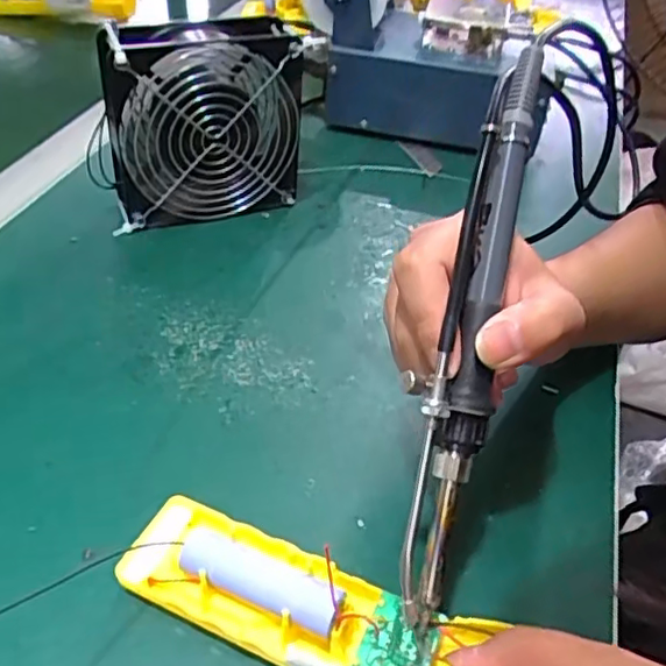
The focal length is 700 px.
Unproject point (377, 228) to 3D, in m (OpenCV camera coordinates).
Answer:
(0.031, -0.073, 0.492)

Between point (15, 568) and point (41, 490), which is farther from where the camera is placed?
point (41, 490)

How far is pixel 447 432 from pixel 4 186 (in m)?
0.406

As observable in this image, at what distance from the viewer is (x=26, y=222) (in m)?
0.462

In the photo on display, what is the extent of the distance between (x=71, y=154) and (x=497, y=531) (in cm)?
42.9

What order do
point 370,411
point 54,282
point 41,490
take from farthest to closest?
point 54,282
point 370,411
point 41,490

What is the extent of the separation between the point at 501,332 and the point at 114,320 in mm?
249

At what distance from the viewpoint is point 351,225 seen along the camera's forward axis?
49.3 centimetres

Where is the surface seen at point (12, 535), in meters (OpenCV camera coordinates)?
(-0.139, 0.087, 0.303)

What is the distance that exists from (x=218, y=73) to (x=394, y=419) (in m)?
0.233

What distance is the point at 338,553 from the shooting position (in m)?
0.313

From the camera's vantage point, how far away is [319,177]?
0.537m

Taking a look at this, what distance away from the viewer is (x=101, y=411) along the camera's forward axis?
1.171 feet

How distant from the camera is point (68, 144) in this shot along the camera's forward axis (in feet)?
1.803

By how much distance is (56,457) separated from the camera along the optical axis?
1.094ft

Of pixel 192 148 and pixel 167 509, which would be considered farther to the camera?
pixel 192 148

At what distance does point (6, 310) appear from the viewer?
0.399m

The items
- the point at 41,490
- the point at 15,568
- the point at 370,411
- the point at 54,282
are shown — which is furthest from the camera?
the point at 54,282

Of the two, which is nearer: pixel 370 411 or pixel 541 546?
pixel 541 546

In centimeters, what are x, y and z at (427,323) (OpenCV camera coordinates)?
(3.3, -0.3, 24.2)

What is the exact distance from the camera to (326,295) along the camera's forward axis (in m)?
0.437

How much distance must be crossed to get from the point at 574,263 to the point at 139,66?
0.869 feet

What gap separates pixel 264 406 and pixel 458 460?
0.480 ft
